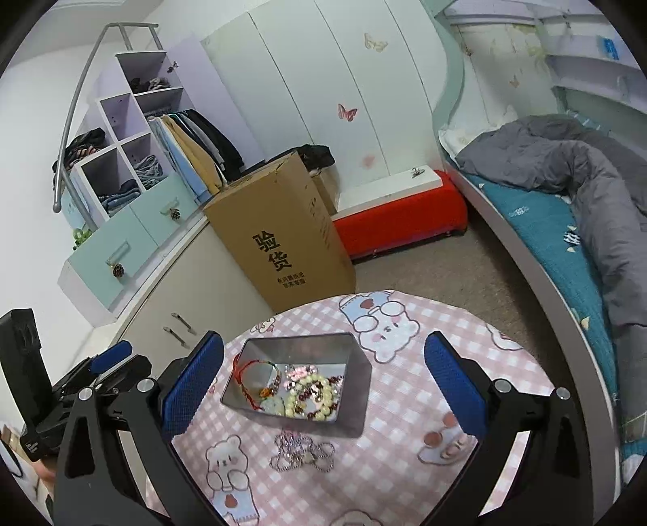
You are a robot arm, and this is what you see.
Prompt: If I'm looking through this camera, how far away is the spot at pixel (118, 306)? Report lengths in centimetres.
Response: 67.7

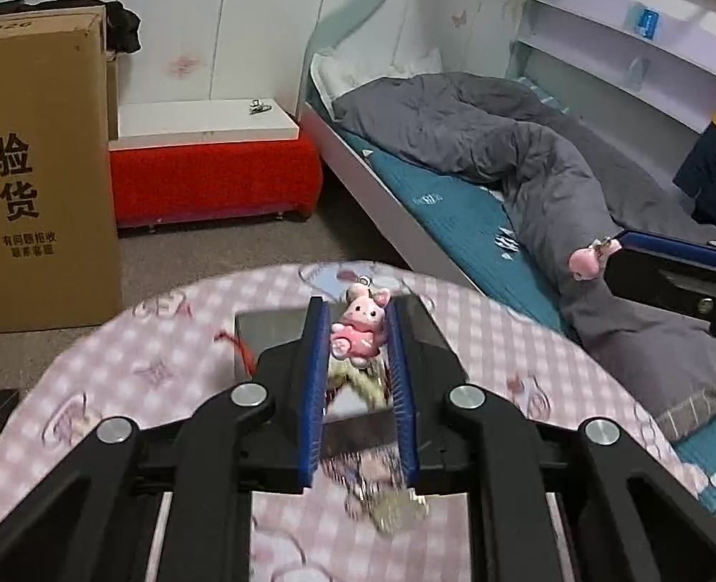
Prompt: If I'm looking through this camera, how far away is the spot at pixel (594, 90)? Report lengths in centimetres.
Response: 168.7

